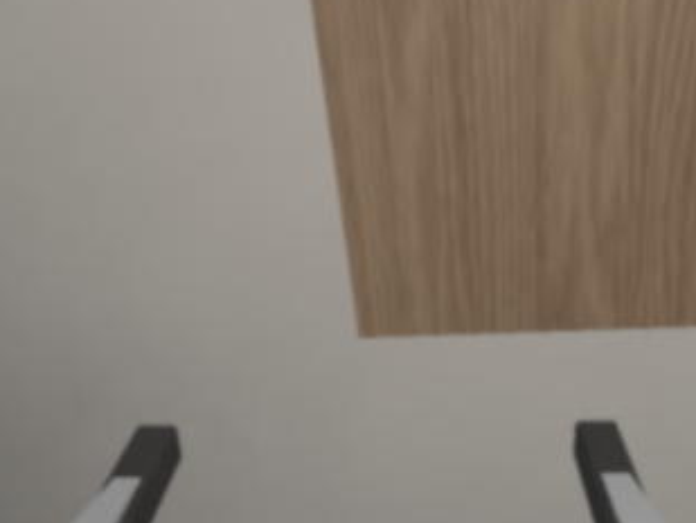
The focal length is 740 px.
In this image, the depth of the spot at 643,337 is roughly 44.4 centimetres.
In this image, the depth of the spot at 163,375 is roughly 51.2 centimetres.
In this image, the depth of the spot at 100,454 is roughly 55.5 centimetres.
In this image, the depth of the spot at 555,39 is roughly 37.0 centimetres.
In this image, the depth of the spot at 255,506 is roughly 55.9 centimetres.
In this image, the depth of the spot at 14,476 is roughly 57.8 centimetres.
